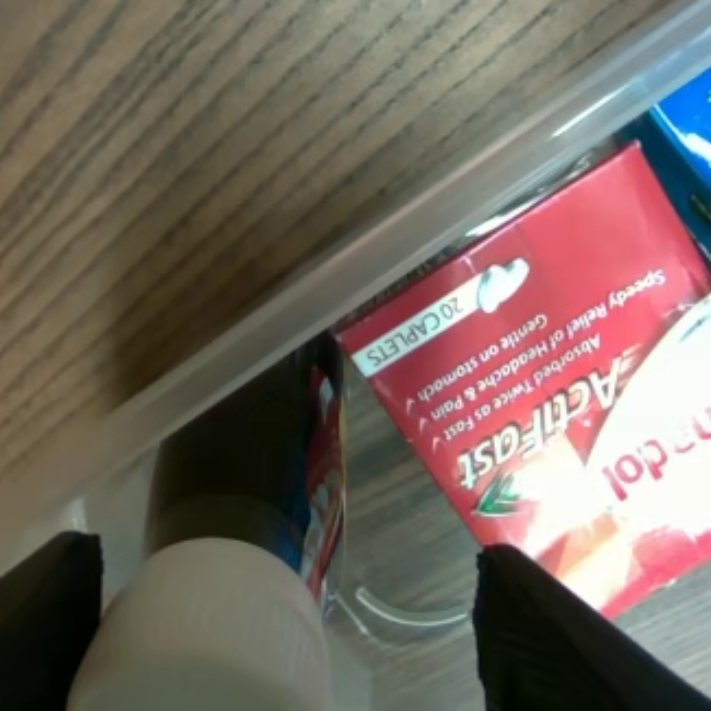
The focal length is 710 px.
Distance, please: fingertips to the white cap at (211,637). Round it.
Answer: 2cm
